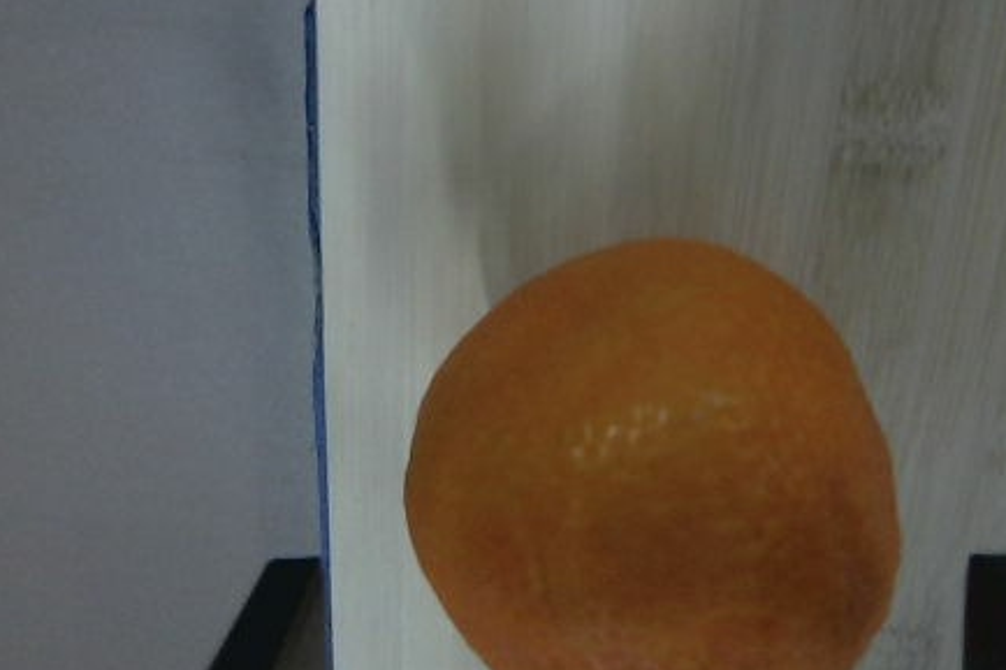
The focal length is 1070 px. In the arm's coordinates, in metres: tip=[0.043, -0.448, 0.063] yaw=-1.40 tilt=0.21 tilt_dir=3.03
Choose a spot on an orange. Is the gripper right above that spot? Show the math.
Orange: at (652, 504)
Going straight down, the gripper lands at: (636, 586)
Error right in the image ≈ 0.002 m
Error up in the image ≈ 0.023 m
Image right, in the arm's axes = (cos(yaw), sin(yaw)) = (cos(-1.40), sin(-1.40)) = (0.170, -0.985)
Image up, in the arm's axes = (-sin(yaw), cos(yaw)) = (0.985, 0.170)
Move = error right × image right + error up × image up = 0.002 × (0.170, -0.985) + 0.023 × (0.985, 0.170) = (0.023, 0.002) m
Goal = tip + move = (0.043, -0.448) + (0.023, 0.002) = (0.066, -0.446) m
Length of the move = √(0.023² + 0.002²) = 0.023 m
Lined up (within 0.02 m)? 0.023 ≥ 0.02, so no
